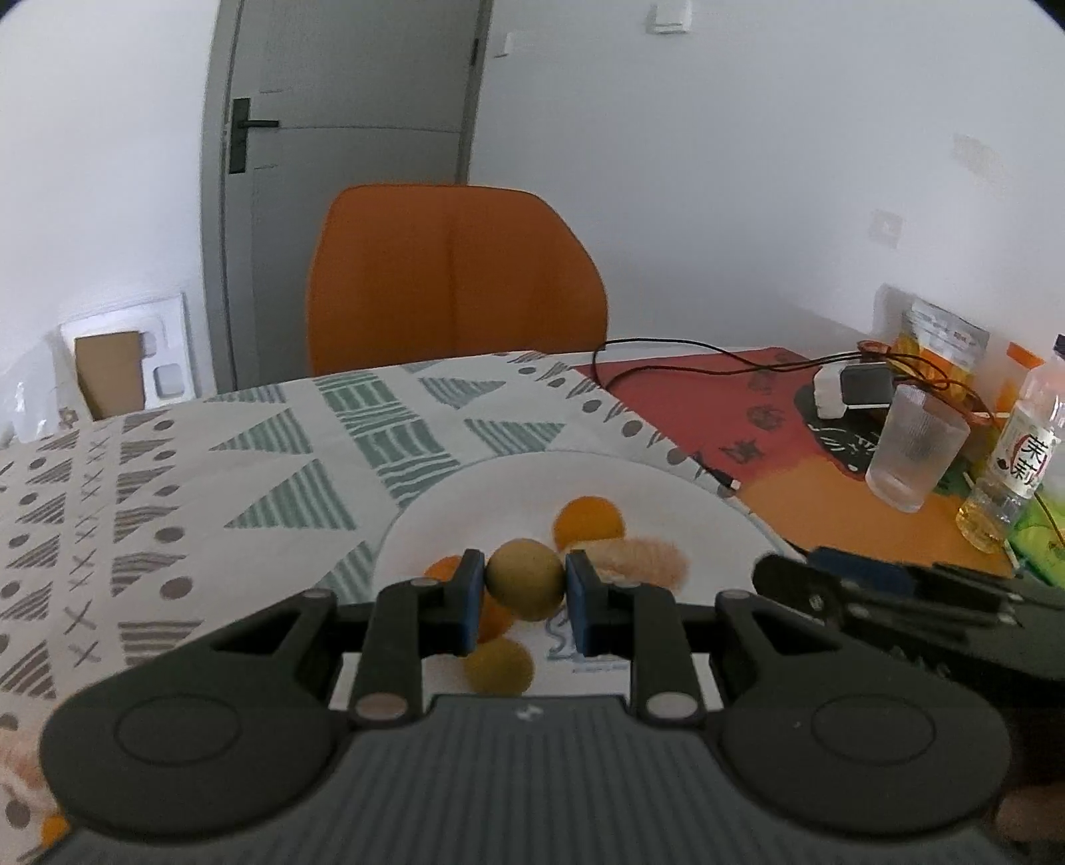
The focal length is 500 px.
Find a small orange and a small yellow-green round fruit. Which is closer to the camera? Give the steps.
Small orange: at (590, 518), depth ≈ 25.4 cm
Small yellow-green round fruit: at (523, 575), depth ≈ 13.5 cm
Compare the depths: 13.5 < 25.4
Closer to the camera: small yellow-green round fruit
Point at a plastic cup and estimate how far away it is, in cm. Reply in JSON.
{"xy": [922, 436], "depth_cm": 33.9}
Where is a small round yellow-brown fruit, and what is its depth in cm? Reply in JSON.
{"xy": [500, 668], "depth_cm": 18.0}
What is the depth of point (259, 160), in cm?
112.4
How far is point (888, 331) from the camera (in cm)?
59.9
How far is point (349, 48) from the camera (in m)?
1.061
